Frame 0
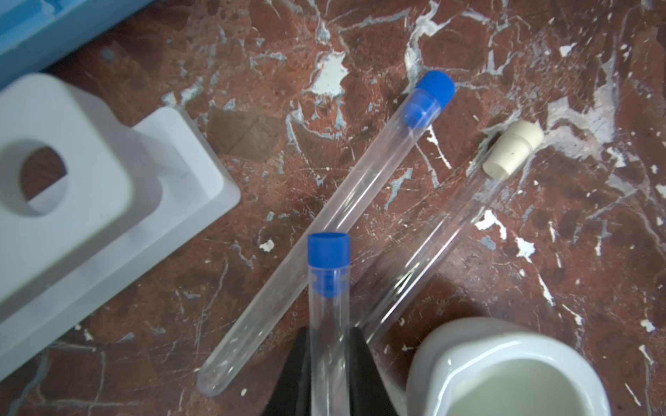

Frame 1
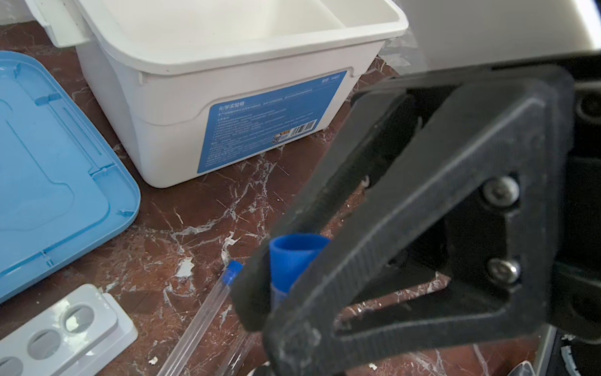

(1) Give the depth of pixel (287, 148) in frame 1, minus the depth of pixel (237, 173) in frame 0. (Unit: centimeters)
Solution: 35 centimeters
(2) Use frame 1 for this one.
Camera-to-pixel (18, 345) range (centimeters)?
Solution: about 20 centimeters
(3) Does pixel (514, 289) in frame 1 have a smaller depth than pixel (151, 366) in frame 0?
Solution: yes
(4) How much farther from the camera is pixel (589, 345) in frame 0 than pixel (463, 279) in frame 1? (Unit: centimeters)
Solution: 3 centimeters
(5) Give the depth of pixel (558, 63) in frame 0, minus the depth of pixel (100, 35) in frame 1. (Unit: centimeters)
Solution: -9 centimeters
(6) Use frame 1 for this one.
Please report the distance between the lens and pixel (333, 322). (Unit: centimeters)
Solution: about 7 centimeters
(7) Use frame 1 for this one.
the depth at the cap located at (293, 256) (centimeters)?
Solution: about 8 centimeters
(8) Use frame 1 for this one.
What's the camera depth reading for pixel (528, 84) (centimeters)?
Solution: about 7 centimeters
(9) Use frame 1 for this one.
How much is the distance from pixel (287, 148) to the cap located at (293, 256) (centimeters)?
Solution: about 38 centimeters
